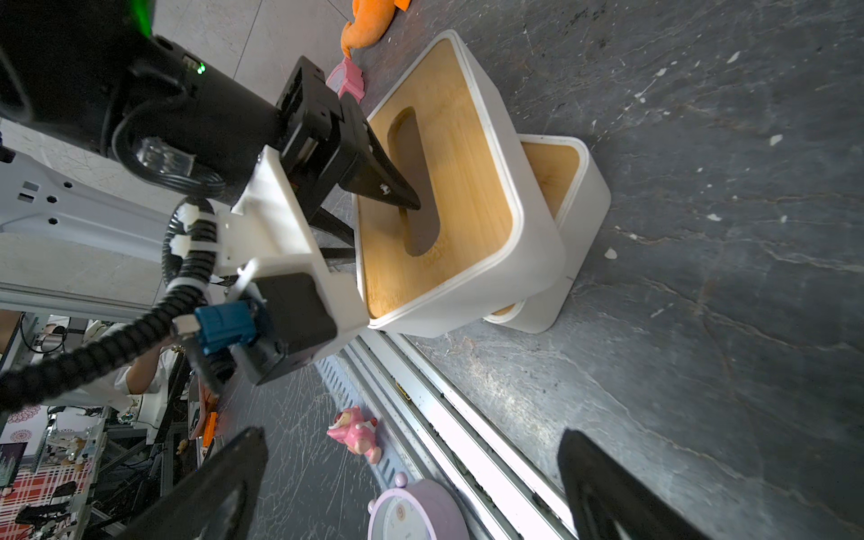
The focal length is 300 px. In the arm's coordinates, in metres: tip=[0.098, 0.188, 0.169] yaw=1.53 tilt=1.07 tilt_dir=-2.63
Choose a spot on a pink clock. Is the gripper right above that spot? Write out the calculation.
Pink clock: pixel (415, 512)
Where the gripper would land: (581, 423)
Offset right in the picture ≈ -0.127 m
Offset up in the picture ≈ -0.065 m
Picture right, in the arm's axes = (cos(yaw), sin(yaw)) = (cos(1.53), sin(1.53)) = (0.041, 0.999)
Picture up, in the arm's axes = (-sin(yaw), cos(yaw)) = (-0.999, 0.041)
Move = offset right * picture right + offset up * picture up = -0.127 * (0.041, 0.999) + (-0.065) * (-0.999, 0.041) = (0.060, -0.130) m
New position = tip + move = (0.098, 0.188) + (0.060, -0.130) = (0.158, 0.058) m
Length of the move = sqrt(0.060^2 + (-0.130)^2) = 0.143 m
Lined up (within 0.02 m)? 0.143 >= 0.02, so no
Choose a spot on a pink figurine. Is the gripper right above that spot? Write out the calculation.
Pink figurine: pixel (349, 430)
Where the gripper would land: (581, 423)
Offset right in the picture ≈ -0.220 m
Offset up in the picture ≈ -0.015 m
Picture right, in the arm's axes = (cos(yaw), sin(yaw)) = (cos(1.53), sin(1.53)) = (0.041, 0.999)
Picture up, in the arm's axes = (-sin(yaw), cos(yaw)) = (-0.999, 0.041)
Move = offset right * picture right + offset up * picture up = -0.220 * (0.041, 0.999) + (-0.015) * (-0.999, 0.041) = (0.006, -0.220) m
New position = tip + move = (0.098, 0.188) + (0.006, -0.220) = (0.104, -0.032) m
Length of the move = sqrt(0.006^2 + (-0.220)^2) = 0.220 m
Lined up (within 0.02 m)? 0.220 >= 0.02, so no
